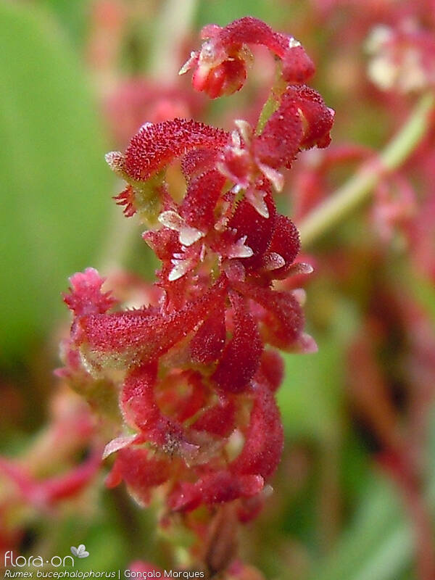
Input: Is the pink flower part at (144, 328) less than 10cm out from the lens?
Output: yes
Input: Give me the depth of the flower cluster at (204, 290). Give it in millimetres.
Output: about 43mm
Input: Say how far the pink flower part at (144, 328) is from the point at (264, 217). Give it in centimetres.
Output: about 0.6cm
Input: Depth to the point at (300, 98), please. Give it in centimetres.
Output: about 4.2cm
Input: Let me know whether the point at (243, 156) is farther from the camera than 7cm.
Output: no
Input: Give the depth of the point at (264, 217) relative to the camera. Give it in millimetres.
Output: about 42mm
